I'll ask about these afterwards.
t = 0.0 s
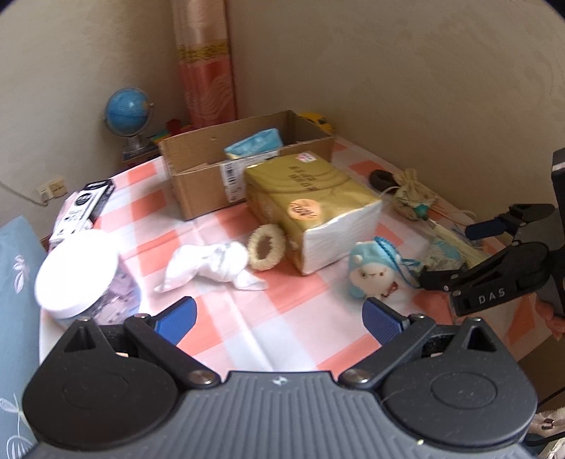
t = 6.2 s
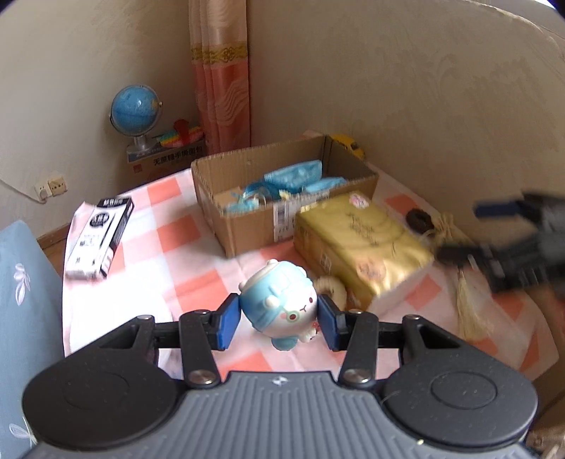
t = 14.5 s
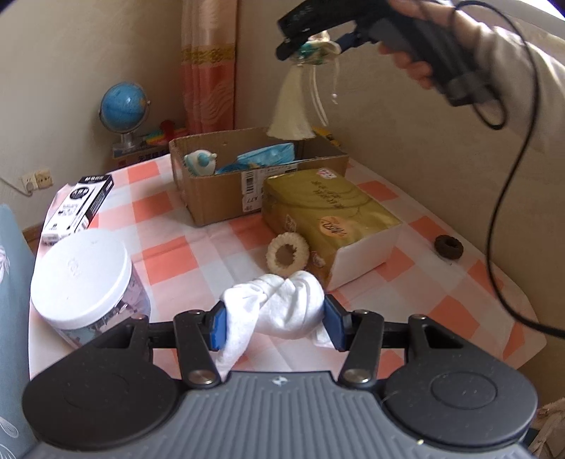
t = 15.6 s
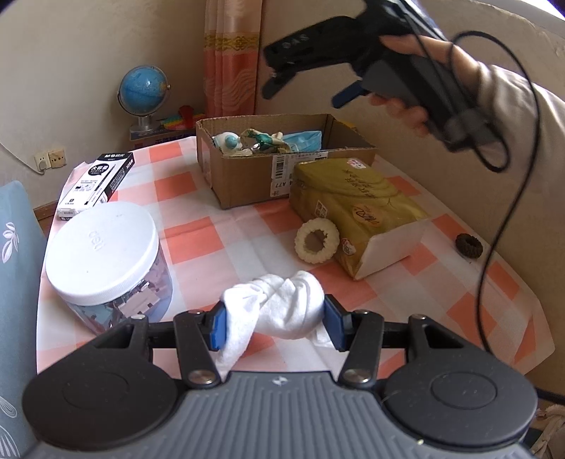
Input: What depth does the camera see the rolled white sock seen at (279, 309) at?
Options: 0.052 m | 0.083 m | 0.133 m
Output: 0.133 m
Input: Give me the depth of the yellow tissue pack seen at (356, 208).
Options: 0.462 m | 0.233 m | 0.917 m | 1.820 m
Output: 0.233 m
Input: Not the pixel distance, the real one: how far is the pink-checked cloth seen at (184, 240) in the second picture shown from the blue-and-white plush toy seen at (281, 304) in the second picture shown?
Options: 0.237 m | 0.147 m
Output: 0.237 m
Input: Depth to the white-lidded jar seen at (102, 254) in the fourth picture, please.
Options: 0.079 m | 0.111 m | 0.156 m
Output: 0.156 m
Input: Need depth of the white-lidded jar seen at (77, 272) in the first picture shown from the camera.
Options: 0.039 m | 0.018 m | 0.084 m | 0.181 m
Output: 0.181 m
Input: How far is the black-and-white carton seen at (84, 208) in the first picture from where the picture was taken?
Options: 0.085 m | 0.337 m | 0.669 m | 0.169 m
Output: 0.337 m
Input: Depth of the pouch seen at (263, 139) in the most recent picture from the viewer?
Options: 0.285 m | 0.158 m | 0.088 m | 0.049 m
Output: 0.285 m
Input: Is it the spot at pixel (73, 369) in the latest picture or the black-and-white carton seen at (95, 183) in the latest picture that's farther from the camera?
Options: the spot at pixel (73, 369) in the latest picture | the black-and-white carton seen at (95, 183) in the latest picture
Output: the black-and-white carton seen at (95, 183) in the latest picture
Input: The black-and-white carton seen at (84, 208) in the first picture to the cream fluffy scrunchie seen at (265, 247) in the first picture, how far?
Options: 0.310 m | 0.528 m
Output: 0.310 m
